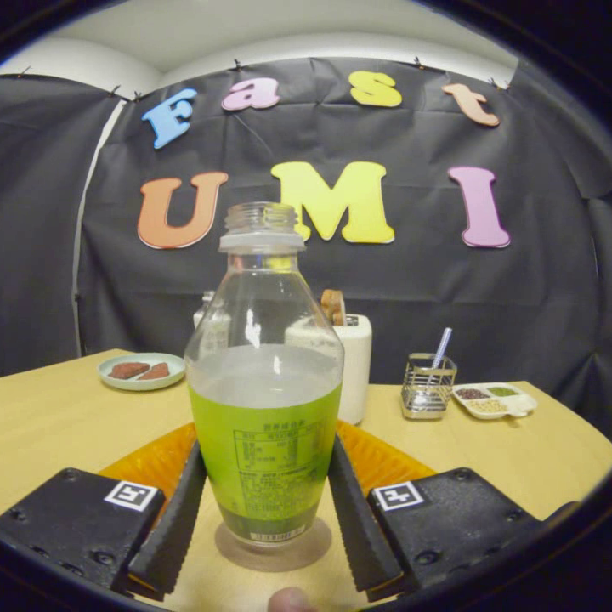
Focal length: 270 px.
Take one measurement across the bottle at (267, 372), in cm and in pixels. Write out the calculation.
Physical size ≈ 6.0 cm
Endpoints: (186, 372), (342, 372)
Size in pixels = 342 − 186 = 156 px
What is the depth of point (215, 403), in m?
0.09
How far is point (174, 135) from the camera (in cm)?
75.9
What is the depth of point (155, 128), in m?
0.78
